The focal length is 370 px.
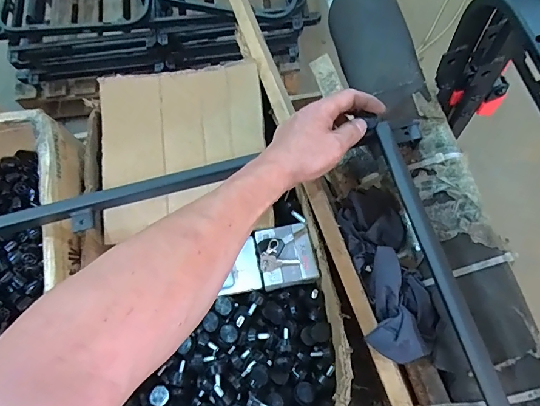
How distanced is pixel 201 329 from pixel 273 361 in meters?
0.115

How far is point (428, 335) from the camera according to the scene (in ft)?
1.490

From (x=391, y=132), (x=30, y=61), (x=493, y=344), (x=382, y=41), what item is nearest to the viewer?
(x=493, y=344)

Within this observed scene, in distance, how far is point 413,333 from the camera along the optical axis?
1.406 ft

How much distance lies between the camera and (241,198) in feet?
1.187

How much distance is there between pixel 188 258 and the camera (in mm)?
311

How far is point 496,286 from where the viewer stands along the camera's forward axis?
43.7 cm

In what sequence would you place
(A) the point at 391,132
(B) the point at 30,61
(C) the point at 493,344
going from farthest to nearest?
(B) the point at 30,61, (A) the point at 391,132, (C) the point at 493,344

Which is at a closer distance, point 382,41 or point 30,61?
point 382,41

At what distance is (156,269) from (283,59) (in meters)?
1.244

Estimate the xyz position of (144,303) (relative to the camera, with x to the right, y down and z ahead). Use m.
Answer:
(-0.093, 0.074, 0.277)

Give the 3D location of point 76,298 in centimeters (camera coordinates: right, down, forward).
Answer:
(-13.3, 6.5, 25.7)

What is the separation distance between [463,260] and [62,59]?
4.405 ft

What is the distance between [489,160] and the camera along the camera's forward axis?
59.42 inches

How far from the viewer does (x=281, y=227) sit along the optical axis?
55.3 cm

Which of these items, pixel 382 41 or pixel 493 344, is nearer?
pixel 493 344

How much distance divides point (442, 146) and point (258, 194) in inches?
11.21

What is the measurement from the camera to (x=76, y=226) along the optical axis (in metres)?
0.470

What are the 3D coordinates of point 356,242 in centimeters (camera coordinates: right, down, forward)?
(11.2, 5.1, 48.3)

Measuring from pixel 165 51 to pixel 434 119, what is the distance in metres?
1.067

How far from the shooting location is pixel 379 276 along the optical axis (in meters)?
0.453

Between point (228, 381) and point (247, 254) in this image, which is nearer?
point (228, 381)

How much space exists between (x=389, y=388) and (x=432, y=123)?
1.129 ft
